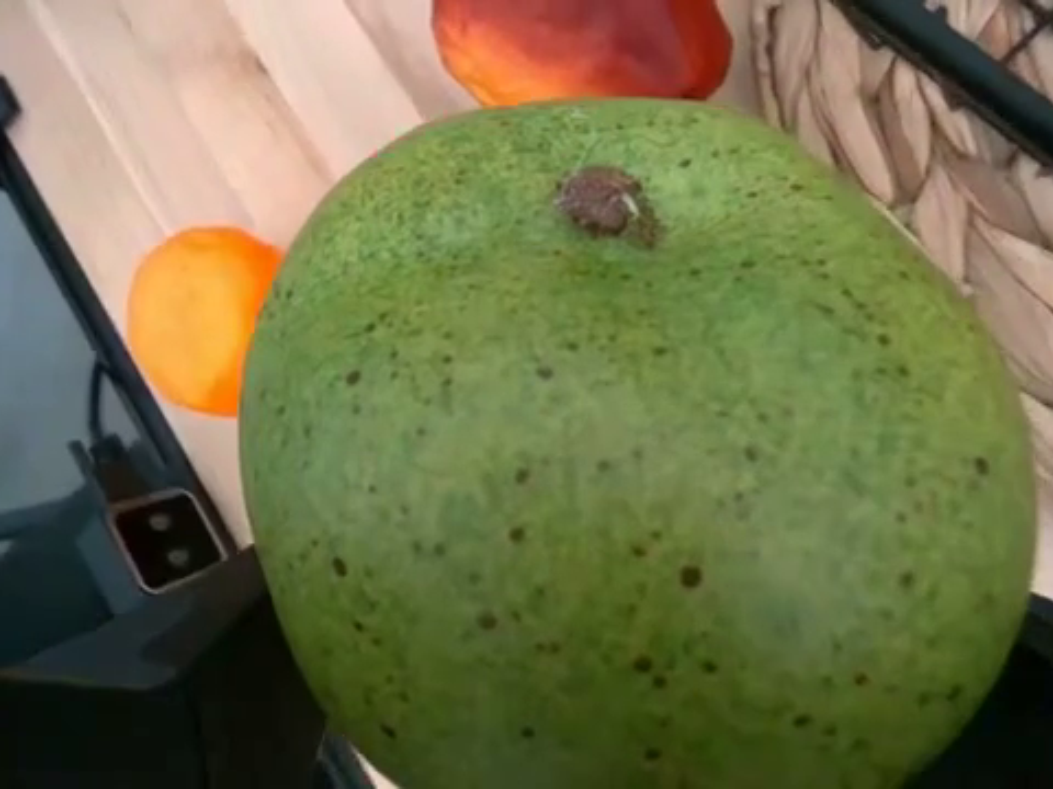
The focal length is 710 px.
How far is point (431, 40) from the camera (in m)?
0.272
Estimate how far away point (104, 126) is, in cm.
34.4
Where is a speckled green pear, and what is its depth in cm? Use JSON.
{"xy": [639, 439], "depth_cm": 5.3}
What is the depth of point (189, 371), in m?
0.264
